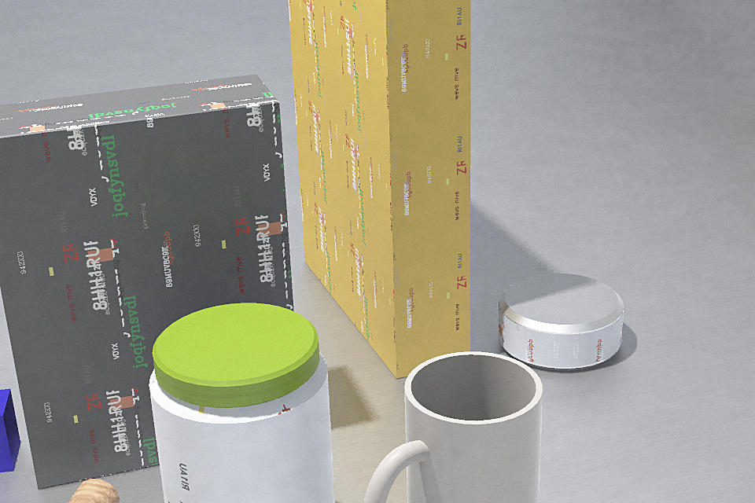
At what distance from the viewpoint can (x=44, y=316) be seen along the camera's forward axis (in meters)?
0.652

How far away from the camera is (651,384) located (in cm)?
77.7

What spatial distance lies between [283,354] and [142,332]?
0.444 feet

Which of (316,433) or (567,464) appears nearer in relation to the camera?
(316,433)

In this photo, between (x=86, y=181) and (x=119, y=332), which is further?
(x=119, y=332)

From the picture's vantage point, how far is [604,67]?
1429 millimetres

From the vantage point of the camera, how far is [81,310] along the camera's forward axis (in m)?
0.657

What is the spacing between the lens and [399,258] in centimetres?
75.7

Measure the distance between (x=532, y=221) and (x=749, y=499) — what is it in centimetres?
40.1

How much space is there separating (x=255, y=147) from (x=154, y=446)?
0.636 feet

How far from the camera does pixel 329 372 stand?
804 millimetres

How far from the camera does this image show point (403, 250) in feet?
2.477

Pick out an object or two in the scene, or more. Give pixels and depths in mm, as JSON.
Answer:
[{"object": "jar", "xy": [242, 408], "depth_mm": 558}, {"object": "can", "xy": [560, 321], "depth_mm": 785}]

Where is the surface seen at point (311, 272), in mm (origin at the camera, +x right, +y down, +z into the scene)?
(-53, 17, 945)

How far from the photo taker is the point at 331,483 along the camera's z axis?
61.4 cm

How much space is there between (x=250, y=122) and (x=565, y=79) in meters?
0.809

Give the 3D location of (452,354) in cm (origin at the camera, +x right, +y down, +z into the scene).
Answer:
(3.8, 5.2, 59.5)

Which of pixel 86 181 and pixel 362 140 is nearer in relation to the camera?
pixel 86 181
